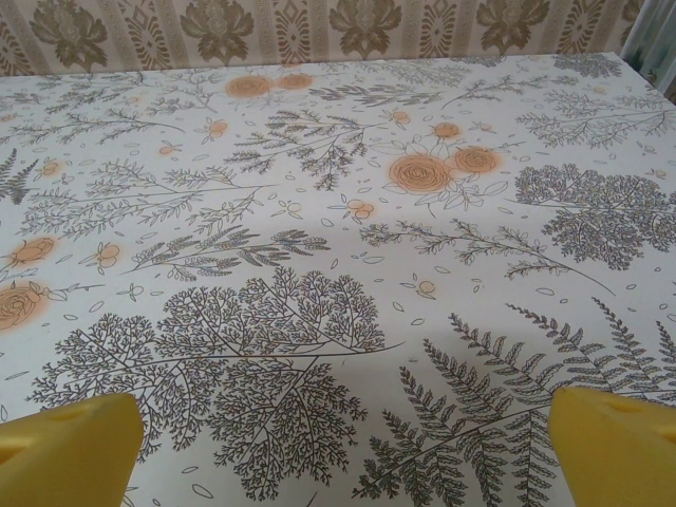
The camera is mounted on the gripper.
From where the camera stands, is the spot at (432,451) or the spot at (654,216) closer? The spot at (432,451).
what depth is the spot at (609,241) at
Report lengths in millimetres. 227 millimeters.
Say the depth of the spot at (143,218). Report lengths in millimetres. 248 millimeters.
